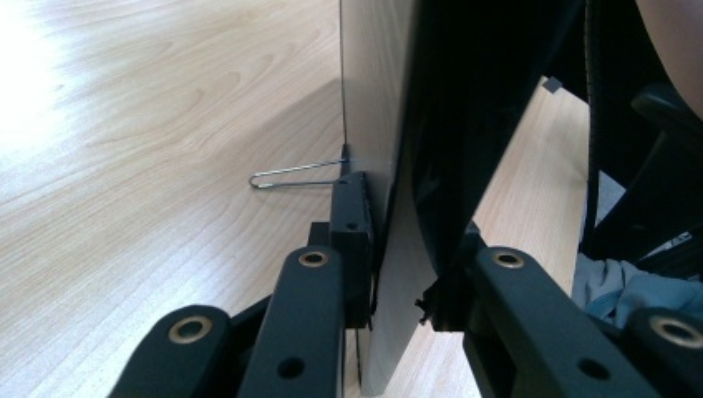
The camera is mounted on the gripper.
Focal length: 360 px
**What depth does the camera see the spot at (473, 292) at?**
Approximately 78 millimetres

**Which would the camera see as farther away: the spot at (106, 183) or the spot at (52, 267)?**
The spot at (106, 183)

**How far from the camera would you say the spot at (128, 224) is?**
Approximately 218 millimetres

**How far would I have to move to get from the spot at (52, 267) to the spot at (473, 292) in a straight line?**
Approximately 221 millimetres

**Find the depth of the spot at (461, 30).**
Approximately 42 millimetres

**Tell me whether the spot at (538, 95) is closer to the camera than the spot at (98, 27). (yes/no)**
No

